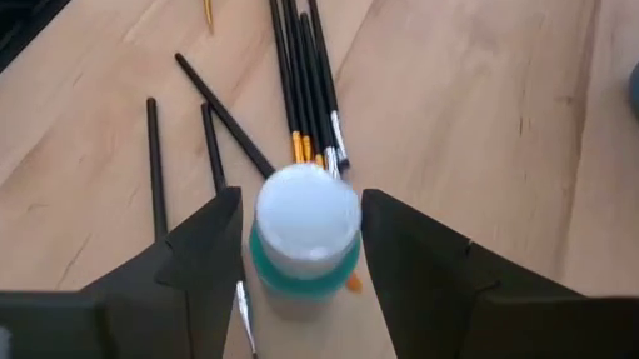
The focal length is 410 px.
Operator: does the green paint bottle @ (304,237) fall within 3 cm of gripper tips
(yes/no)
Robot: yes
